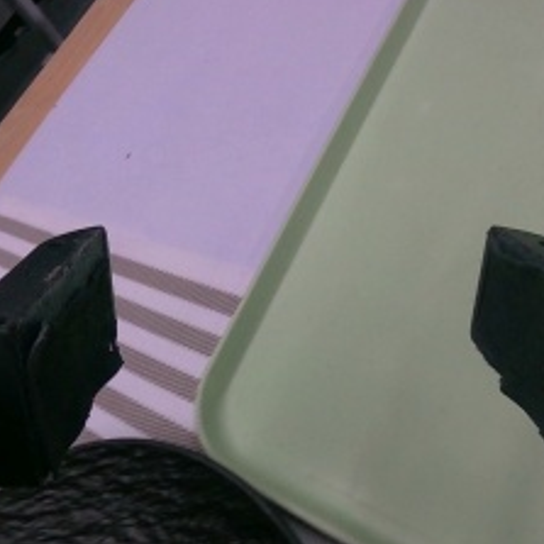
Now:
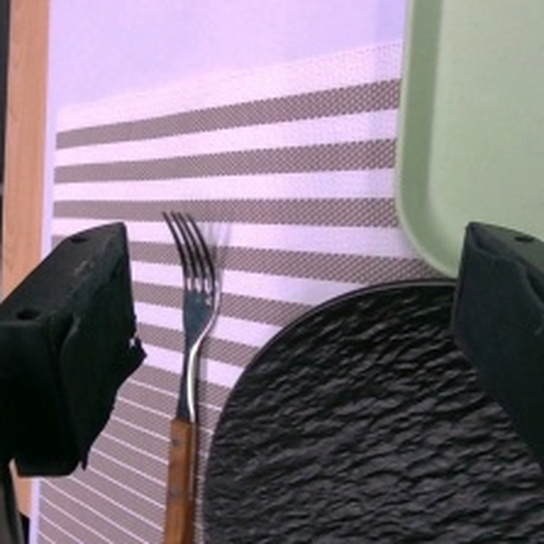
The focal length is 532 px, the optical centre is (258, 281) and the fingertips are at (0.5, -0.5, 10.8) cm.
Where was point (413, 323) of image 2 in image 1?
[168, 482]
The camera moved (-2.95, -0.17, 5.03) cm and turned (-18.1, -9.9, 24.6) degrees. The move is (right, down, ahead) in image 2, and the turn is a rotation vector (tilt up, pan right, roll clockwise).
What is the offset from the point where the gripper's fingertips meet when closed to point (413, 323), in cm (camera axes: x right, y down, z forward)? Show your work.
Same point in image 1: (168, 482)
Lens distortion: small
With the camera's turn undone = (168, 482) rotated by (18.1, 9.9, -24.6) degrees = (313, 308)
Parallax in x = 313 − 413 = -100 px
Pixels from centre = 313 − 258 = 55 px
Depth = (focal length × move right − pixels from centre × move ahead) / parallax = (532 × (-2.95) − 55 × 5.03) / (-100) = (-1569.4 − 276.65) / (-100) = -1846.05 / (-100) = 18.5 cm
Right of the camera = (x − centre x) × depth / focal length = (413 − 258) × 18.5 / 532 = 5.4 cm
Down from the camera = (y − centre y) × depth / focal length = (323 − 281) × 18.5 / 532 = 1.5 cm
Offset = (right, down, depth) − fingertips = (5.4, 1.5, 18.5) − (0.5, -0.5, 10.8) = (4.9, 2.0, 7.7) cm
Would closing now pinch that exact spot? no
